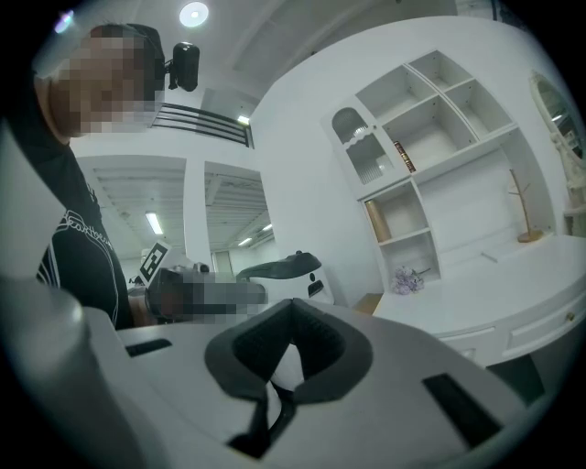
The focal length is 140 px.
**Question:** From the camera, how far is the point at (x=310, y=281) (centimeters)? Tell me briefly.
**Answer:** Somewhere near 81.0 cm.

**Question:** depth of the point at (x=167, y=179)
I need it in centimeters. Tell me briefly.
**Answer:** 158.5 cm or so.

**Question:** Does the point at (x=289, y=272) lie beyond 100 cm of the camera? Reply YES or NO.
**Answer:** NO

**Question:** is the point at (x=368, y=147) further away than 100 cm from cam
Reply YES or NO.
**Answer:** NO

**Question:** Depth-wise, the point at (x=420, y=208) or the point at (x=228, y=123): which comes first? Answer in a sentence.
**Answer:** That's the point at (x=420, y=208).

**Question:** What depth does the camera see the point at (x=345, y=287) at (centimeters)? Tell me briefly.
**Answer:** Looks like 104.3 cm.

**Question:** Measure how far the point at (x=310, y=281) and the point at (x=345, y=287) are from each other. I need it in centimeters. Tell me briefly.
**Answer:** About 42.3 cm apart.

